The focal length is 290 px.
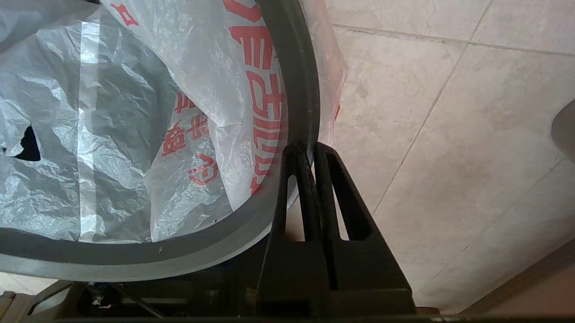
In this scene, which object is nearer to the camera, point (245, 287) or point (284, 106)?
point (284, 106)

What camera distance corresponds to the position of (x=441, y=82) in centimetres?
41.2

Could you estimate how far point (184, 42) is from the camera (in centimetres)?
13.3

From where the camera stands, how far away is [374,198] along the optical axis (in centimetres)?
59.8

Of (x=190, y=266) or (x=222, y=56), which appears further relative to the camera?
(x=190, y=266)

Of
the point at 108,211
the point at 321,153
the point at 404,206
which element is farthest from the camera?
the point at 404,206

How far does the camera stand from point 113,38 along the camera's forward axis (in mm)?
164

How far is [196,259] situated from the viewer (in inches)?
7.14

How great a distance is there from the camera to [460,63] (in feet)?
1.286

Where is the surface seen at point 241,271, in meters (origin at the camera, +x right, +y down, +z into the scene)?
(-0.072, 0.164, 0.435)

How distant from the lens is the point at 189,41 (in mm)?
132

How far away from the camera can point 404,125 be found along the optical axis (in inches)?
18.28

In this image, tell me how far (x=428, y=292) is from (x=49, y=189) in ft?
3.505

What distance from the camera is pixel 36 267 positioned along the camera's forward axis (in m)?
0.182

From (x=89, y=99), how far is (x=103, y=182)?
0.052 metres

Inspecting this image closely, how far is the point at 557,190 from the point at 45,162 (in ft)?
2.709

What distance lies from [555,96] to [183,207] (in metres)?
0.551

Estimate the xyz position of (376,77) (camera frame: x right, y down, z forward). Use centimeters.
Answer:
(12.1, -11.9, 40.2)

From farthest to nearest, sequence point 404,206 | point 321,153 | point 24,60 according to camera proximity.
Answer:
point 404,206, point 24,60, point 321,153

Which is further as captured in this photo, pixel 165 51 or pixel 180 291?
pixel 180 291

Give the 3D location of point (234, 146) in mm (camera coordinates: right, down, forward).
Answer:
(-28, -8, 147)

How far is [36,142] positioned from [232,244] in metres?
0.133

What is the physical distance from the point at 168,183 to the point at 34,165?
0.269 feet
